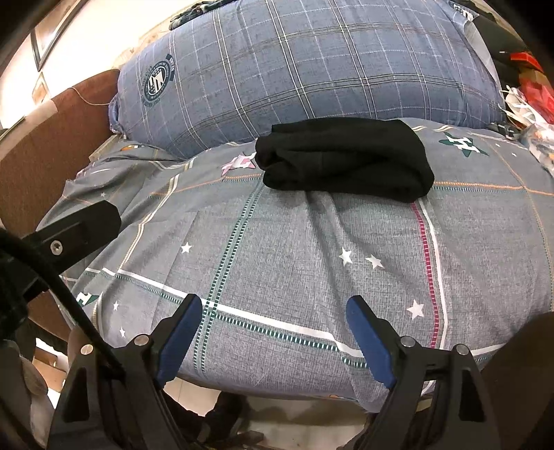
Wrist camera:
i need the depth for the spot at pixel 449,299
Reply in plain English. The camera sees the spot at pixel 449,299 at a depth of 135mm.
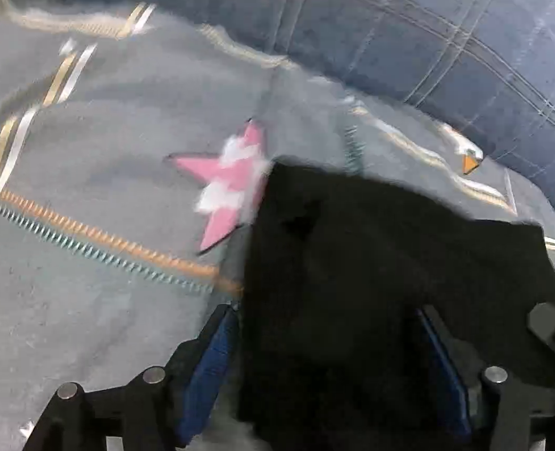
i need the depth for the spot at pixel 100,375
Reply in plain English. The camera sees the spot at pixel 100,375 at a depth of 122mm.
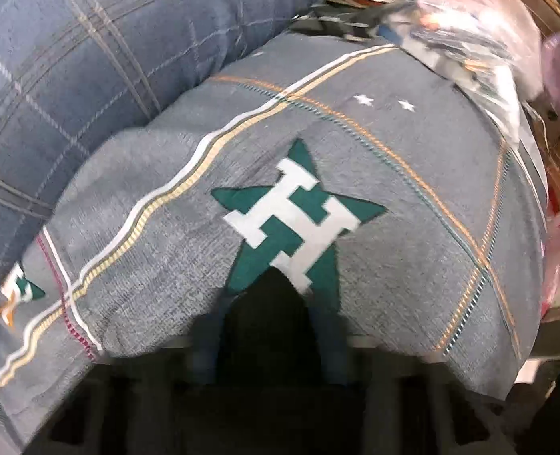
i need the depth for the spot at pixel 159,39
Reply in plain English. The camera sees the spot at pixel 159,39 at a depth of 152mm.
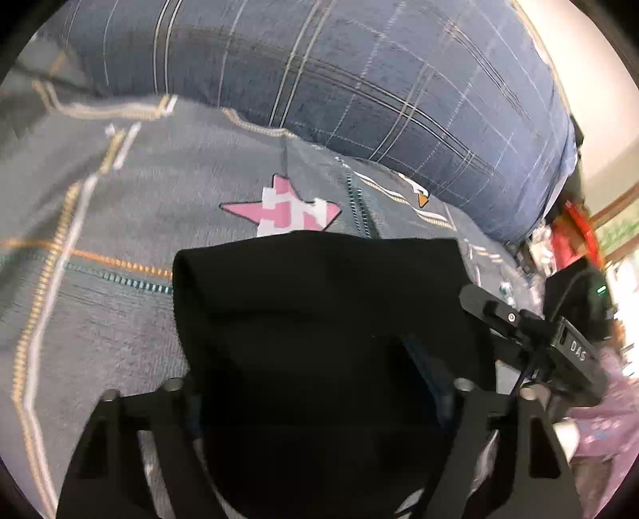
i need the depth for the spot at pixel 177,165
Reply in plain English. The camera sees the spot at pixel 177,165 at a depth of 152mm.
